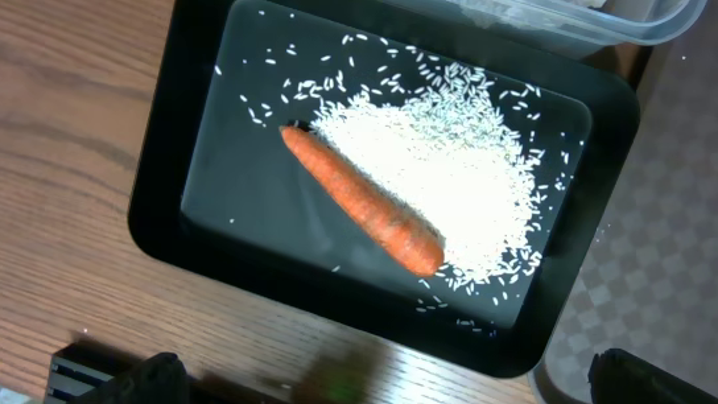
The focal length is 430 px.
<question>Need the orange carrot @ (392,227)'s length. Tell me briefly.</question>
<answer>5.4 in, roughly.</answer>
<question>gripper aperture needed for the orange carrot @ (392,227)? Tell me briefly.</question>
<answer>About 1.0 in.</answer>
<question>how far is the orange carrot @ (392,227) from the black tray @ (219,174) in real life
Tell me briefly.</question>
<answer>They're about 5.1 in apart.</answer>
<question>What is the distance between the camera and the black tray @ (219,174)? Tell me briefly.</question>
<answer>It's 11.7 in away.</answer>
